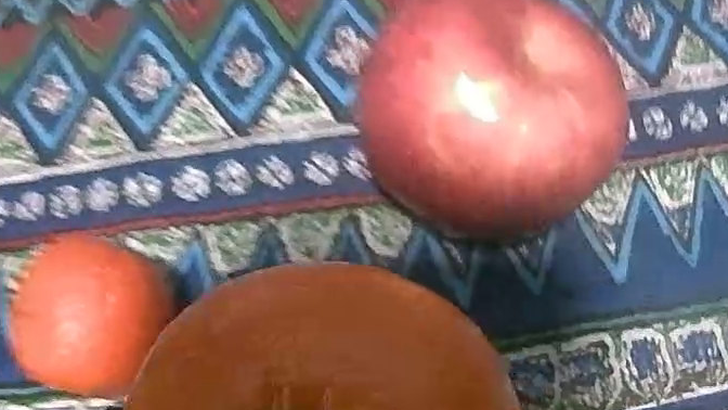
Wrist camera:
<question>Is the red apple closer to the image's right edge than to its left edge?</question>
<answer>yes</answer>
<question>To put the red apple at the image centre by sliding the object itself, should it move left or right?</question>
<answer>left</answer>
